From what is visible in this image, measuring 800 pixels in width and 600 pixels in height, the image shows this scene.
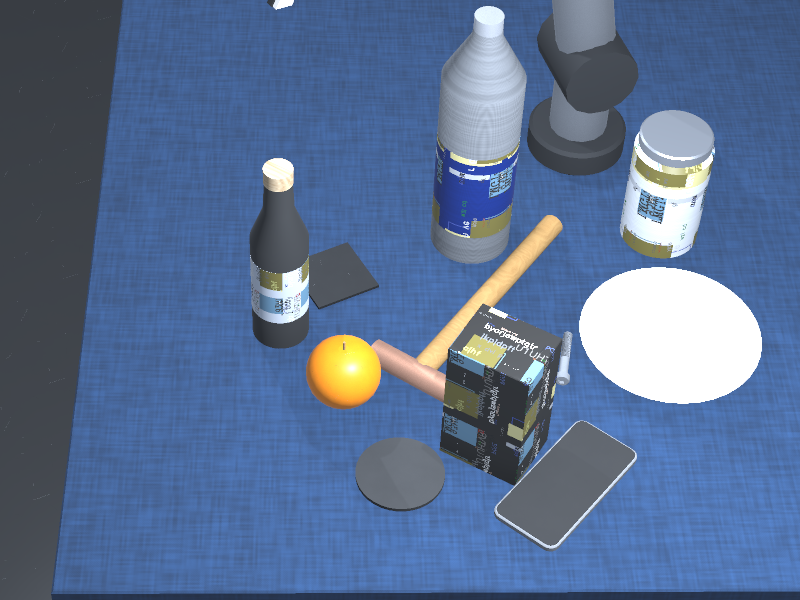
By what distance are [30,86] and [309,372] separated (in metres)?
1.489

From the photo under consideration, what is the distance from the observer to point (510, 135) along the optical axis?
1.890 meters

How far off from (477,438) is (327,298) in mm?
273

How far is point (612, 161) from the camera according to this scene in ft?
6.948

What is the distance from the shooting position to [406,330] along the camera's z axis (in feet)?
6.373

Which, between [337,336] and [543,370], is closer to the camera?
[543,370]

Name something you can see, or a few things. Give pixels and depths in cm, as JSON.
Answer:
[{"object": "coaster", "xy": [400, 474], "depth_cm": 180.6}, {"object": "hammer", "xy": [488, 293], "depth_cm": 194.9}]

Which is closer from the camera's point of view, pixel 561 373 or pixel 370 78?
pixel 561 373

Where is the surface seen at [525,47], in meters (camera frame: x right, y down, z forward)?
(0.157, -0.315, 2.273)

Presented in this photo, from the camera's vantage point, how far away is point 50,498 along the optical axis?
8.378 feet

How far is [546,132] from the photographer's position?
2.114 metres

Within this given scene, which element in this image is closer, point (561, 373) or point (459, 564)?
point (459, 564)

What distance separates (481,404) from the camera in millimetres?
1748

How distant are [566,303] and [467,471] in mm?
259

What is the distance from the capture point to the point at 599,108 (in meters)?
2.052

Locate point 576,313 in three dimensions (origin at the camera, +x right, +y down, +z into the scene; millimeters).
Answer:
(191, 15, 1968)

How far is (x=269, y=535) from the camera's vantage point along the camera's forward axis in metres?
1.755

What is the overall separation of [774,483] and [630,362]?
202 mm
